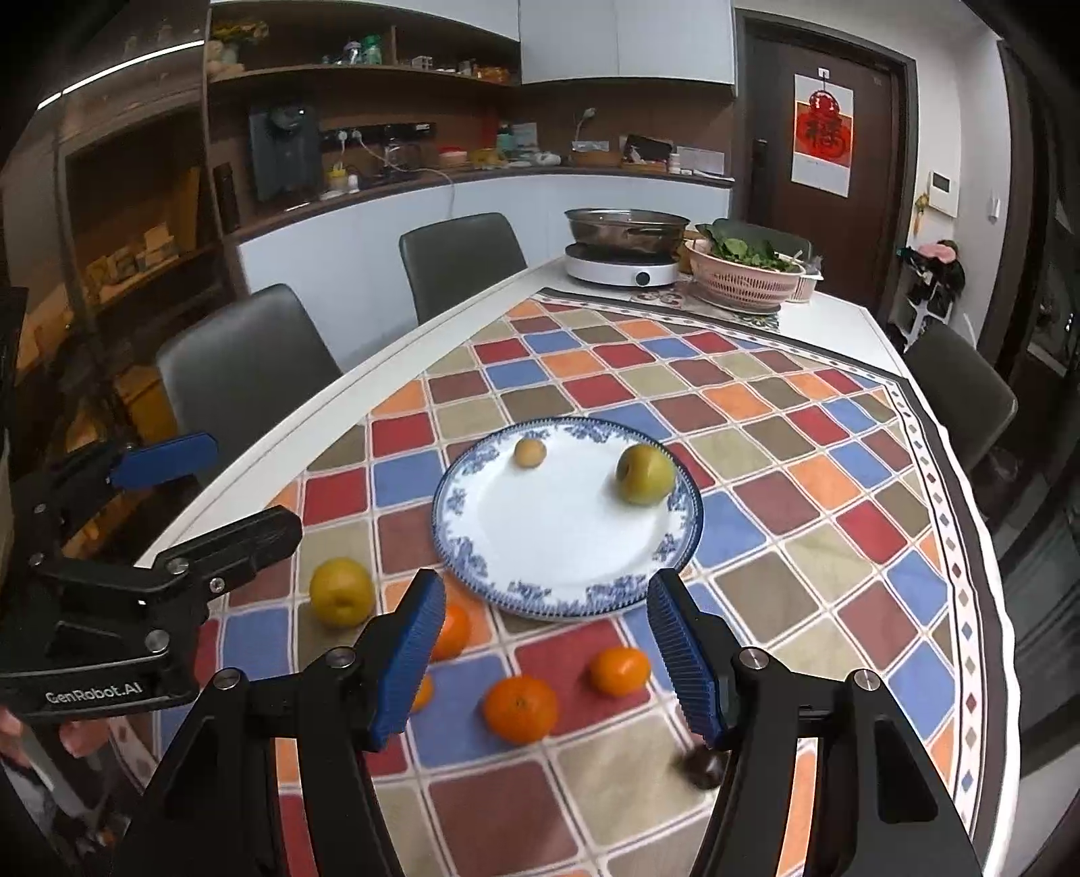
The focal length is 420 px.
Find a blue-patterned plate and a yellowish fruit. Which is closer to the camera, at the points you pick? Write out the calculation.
Blue-patterned plate: pixel (545, 540), depth ≈ 31.3 cm
Yellowish fruit: pixel (343, 589), depth ≈ 23.8 cm
Compare the depths: 23.8 < 31.3
Answer: yellowish fruit
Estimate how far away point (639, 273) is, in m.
0.716
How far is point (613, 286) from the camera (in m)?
0.792
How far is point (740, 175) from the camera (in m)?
1.514
